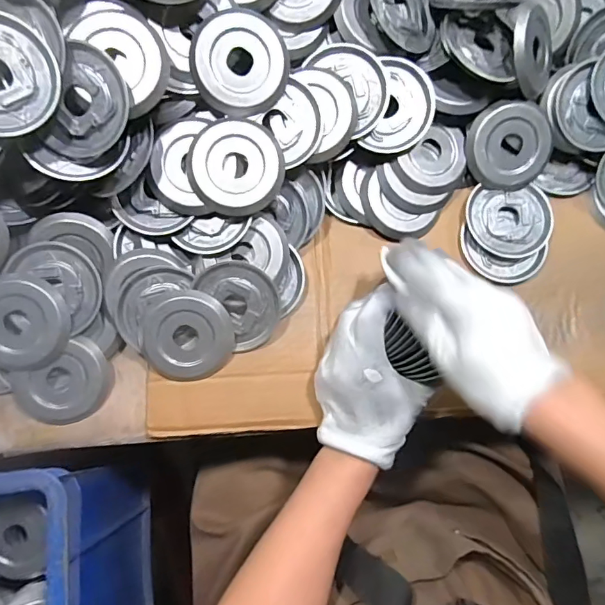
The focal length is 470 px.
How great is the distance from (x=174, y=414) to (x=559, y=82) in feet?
1.628

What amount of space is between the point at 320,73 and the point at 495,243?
23.4 cm

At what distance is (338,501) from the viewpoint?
366 mm

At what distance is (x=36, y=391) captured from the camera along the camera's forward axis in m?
0.424

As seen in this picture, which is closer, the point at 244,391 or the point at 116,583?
the point at 244,391

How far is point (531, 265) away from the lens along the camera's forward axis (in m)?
0.465

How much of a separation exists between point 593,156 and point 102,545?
64.6 cm

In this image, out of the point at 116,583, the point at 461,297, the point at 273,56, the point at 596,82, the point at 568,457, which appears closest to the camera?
the point at 568,457

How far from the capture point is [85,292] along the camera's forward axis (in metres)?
0.427

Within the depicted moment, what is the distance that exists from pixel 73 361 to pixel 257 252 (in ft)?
0.646

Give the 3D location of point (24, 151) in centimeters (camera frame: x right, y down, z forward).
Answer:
(-22.8, -12.4, 38.2)

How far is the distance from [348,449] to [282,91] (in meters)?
0.318

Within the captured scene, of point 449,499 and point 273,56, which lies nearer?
point 273,56

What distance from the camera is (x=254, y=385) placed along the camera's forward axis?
44.8 centimetres

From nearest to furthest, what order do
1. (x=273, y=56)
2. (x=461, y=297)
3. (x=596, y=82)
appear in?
(x=461, y=297)
(x=273, y=56)
(x=596, y=82)

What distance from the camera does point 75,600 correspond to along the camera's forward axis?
396mm

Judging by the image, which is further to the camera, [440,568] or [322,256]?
[322,256]

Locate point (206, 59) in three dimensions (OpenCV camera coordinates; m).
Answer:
(-0.083, -0.209, 0.400)

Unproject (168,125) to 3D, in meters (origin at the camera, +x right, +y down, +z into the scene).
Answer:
(-0.121, -0.159, 0.420)

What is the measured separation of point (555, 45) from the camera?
476 millimetres

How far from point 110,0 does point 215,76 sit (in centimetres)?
10.2

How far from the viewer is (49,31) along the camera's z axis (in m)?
0.363

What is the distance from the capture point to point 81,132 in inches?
14.94
